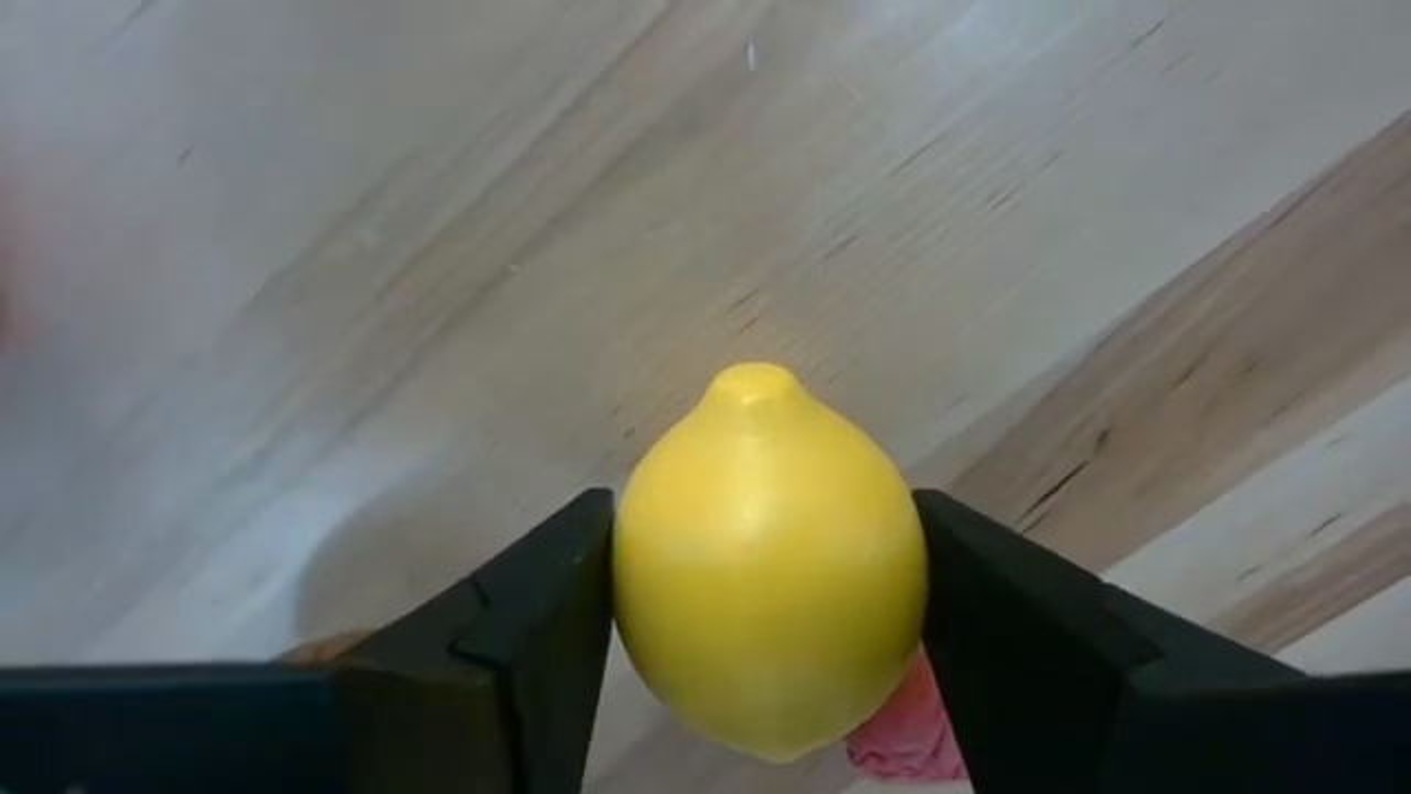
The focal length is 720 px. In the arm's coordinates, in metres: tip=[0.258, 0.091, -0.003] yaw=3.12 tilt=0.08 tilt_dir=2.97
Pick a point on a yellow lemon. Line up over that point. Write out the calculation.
Yellow lemon: pixel (768, 561)
Going straight down, the gripper lands at: (777, 528)
Error right in the picture ≈ -0.005 m
Error up in the picture ≈ 0.010 m, after correcting for the viewing angle (in raw pixels, the point is below the landing spot)
Picture right, in the arm's axes = (cos(yaw), sin(yaw)) = (cos(3.12), sin(3.12)) = (-1.000, 0.022)
Picture up, in the arm's axes = (-sin(yaw), cos(yaw)) = (-0.022, -1.000)
Move = error right * picture right + error up * picture up = -0.005 * (-1.000, 0.022) + 0.010 * (-0.022, -1.000) = (0.005, -0.010) m
Target = tip + move = (0.258, 0.091) + (0.005, -0.010) = (0.263, 0.081) m
Length of the move = sqrt(0.005^2 + (-0.010)^2) = 0.011 m
Lined up before moving (within 0.02 m)? 0.011 < 0.02, so yes
